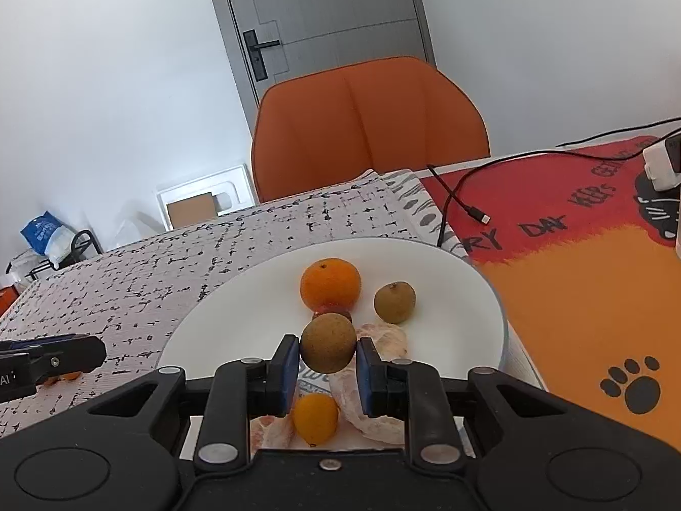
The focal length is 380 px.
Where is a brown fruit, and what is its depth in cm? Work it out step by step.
Position in the image: (329, 336)
Opposite edges: (318, 372), (337, 313)
Size in the image = sqrt((337 - 318)^2 + (372 - 313)^2) = 62 px
Actual size ≈ 2.2 cm
Distance = focal length * actual size / size in the image = 380 * 2.2 / 62 = 13.5 cm
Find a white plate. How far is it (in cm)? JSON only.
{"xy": [456, 330], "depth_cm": 20.7}
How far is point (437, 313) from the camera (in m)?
0.226
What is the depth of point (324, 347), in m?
0.127
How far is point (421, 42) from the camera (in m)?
1.477
